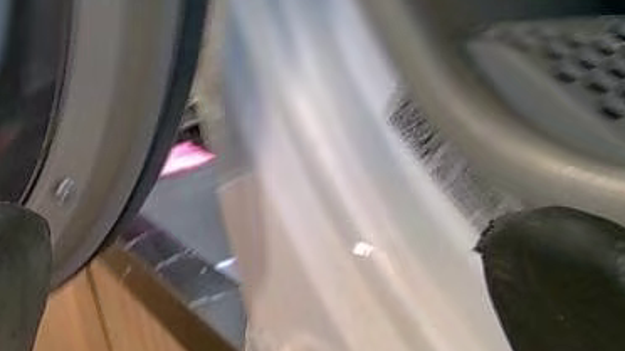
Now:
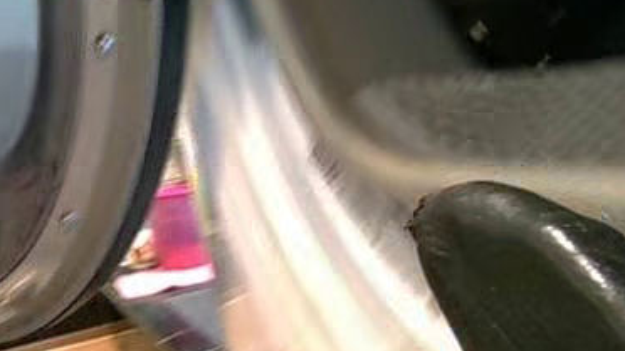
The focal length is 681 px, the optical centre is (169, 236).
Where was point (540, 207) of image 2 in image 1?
on the gripper
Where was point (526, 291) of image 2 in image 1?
on the gripper
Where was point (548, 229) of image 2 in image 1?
on the gripper
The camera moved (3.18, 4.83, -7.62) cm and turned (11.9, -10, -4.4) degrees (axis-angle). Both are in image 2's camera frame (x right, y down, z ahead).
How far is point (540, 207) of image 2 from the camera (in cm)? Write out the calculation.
Match in image 1: it moves with the camera, so can't triangulate
Depth ≈ 7.9 cm
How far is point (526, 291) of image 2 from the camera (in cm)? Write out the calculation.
Match in image 1: it moves with the camera, so can't triangulate
Depth ≈ 7.6 cm
